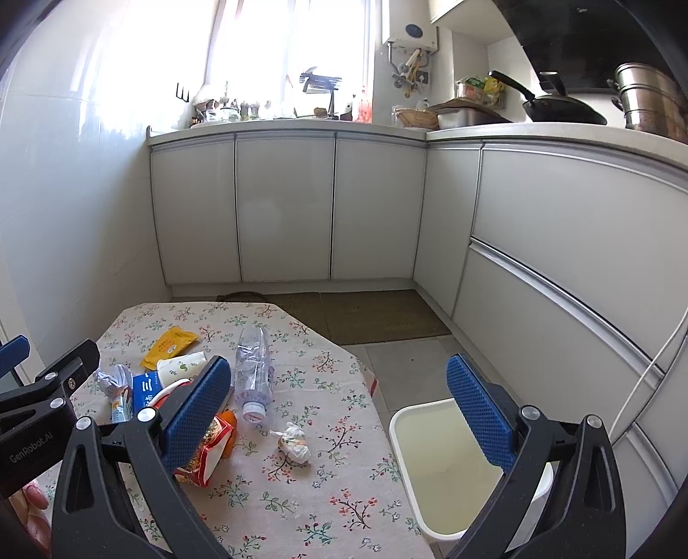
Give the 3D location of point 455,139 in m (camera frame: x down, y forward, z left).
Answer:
(-0.516, 0.774, -0.412)

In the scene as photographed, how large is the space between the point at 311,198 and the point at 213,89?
43.84 inches

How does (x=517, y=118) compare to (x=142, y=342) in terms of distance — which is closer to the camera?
(x=142, y=342)

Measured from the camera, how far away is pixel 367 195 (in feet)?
3.464

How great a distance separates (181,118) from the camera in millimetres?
1014

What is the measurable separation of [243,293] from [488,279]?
39.65 inches

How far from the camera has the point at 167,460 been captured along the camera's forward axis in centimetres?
5.1

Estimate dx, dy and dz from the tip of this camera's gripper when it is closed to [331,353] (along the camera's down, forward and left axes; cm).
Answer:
(9.3, 35.5, 1.5)

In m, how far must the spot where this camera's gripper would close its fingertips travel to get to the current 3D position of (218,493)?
0.273

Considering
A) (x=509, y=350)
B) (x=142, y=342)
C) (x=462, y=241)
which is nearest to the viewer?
(x=142, y=342)

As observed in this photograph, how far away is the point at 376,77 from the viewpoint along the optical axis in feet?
4.131

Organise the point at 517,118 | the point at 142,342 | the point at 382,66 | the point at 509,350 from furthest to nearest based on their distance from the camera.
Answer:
the point at 382,66 → the point at 517,118 → the point at 509,350 → the point at 142,342

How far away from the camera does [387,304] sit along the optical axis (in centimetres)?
116.9

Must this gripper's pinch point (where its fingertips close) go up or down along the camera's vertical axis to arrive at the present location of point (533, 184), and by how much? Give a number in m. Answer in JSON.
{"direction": "up", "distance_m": 0.282}

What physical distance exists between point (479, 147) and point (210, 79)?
160.7 cm

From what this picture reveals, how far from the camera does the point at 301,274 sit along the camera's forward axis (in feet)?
3.833

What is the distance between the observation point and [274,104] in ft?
4.287

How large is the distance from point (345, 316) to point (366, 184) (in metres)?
0.549

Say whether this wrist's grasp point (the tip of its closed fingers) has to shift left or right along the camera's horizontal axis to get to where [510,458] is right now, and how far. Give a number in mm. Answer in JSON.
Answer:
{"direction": "right", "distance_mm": 49}

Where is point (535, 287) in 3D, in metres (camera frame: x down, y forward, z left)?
(0.007, 0.515, -0.475)

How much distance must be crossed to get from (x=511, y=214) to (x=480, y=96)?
3.206 ft

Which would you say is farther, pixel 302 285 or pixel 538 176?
pixel 302 285

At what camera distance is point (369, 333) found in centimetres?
97.9

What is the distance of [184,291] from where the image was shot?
44.27 inches

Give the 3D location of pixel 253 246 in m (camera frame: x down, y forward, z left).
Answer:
(-0.161, 1.071, 0.362)

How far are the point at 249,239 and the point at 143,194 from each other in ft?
1.695
